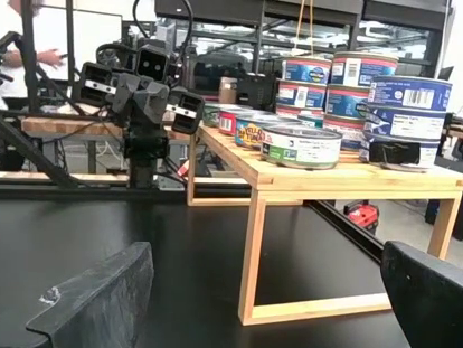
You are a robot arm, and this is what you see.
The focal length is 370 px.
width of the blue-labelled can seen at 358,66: 0.041 m
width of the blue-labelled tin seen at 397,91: 0.032 m
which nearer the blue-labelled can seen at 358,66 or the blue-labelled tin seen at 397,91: the blue-labelled tin
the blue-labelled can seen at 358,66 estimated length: 0.083 m
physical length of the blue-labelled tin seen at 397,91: 0.079 m
